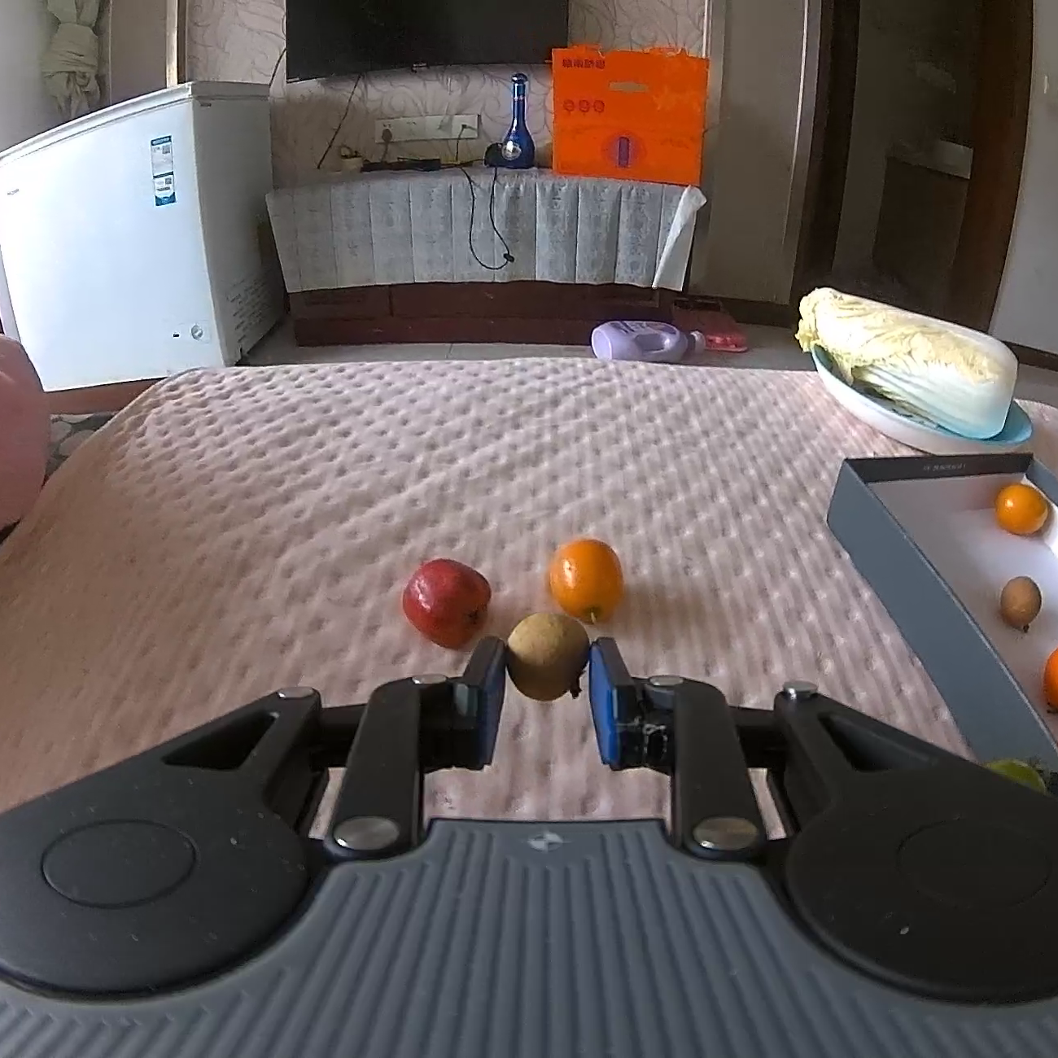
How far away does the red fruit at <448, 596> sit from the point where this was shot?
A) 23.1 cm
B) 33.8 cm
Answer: A) 23.1 cm
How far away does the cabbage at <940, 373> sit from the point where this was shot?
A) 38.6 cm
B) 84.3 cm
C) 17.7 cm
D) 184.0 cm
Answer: A) 38.6 cm
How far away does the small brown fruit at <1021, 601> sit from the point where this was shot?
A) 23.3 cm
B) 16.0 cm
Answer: A) 23.3 cm
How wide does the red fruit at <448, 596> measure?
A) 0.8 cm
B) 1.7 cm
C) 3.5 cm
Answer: C) 3.5 cm
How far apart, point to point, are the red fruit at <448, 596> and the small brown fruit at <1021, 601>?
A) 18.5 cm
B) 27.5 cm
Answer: B) 27.5 cm
